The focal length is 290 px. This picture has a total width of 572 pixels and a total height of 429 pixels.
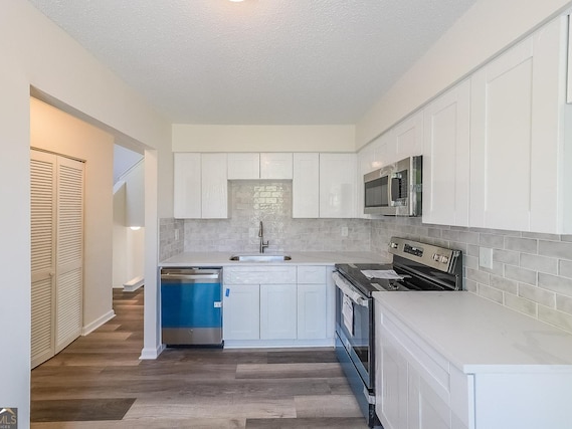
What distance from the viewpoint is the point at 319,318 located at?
118 inches

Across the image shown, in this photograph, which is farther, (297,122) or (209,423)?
(297,122)

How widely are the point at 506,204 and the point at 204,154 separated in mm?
2841

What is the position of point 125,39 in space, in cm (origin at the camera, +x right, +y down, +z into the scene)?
(-93, -101, 163)

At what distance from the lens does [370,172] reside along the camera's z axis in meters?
2.93

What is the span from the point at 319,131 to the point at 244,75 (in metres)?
1.43

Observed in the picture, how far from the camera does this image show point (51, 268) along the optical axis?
2698 millimetres

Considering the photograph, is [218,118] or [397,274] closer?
[397,274]

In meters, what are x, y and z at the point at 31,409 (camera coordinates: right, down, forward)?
(-1.82, 1.39, 2.00)

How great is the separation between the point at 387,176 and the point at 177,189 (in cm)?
227

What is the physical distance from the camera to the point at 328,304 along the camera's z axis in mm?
2988

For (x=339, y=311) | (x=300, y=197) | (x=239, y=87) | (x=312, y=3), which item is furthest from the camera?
(x=300, y=197)

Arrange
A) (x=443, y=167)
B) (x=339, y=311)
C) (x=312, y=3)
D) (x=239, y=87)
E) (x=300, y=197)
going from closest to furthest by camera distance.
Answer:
1. (x=312, y=3)
2. (x=443, y=167)
3. (x=239, y=87)
4. (x=339, y=311)
5. (x=300, y=197)

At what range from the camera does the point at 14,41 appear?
1.25 metres

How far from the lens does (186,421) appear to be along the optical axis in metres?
1.93

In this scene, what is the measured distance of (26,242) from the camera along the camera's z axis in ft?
4.31

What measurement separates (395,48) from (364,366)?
81.2 inches

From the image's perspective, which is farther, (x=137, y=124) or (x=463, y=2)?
(x=137, y=124)

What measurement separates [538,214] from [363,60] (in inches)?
53.7

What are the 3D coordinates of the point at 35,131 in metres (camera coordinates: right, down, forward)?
(-2.23, -0.74, 2.49)

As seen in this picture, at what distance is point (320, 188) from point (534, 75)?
2.35 metres

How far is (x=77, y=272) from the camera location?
3.10m

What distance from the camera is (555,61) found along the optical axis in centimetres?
104
